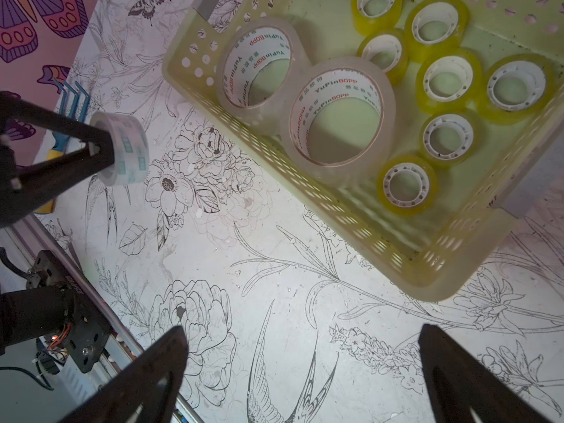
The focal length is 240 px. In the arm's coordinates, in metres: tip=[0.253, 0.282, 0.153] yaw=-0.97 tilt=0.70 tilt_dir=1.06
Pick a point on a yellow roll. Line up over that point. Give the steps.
Yellow roll: at (383, 21)
Spot straight below the gripper: (358, 284)
Offset right in the picture ≈ 0.033 m
Offset up in the picture ≈ 0.232 m
Picture right, in the arm's axes = (cos(yaw), sin(yaw)) = (cos(-0.97), sin(-0.97)) = (0.565, -0.825)
Picture up, in the arm's axes = (-sin(yaw), cos(yaw)) = (0.825, 0.565)
Move = offset right · picture right + offset up · picture up = 0.033 · (0.565, -0.825) + 0.232 · (0.825, 0.565) = (0.210, 0.104) m
New position = tip + move = (0.253, 0.282) + (0.210, 0.104) = (0.463, 0.386) m
Distance to move = √(0.210² + 0.104²) = 0.234 m
Lined up to begin with (within 0.02 m)? 0.234 ≥ 0.02, so no
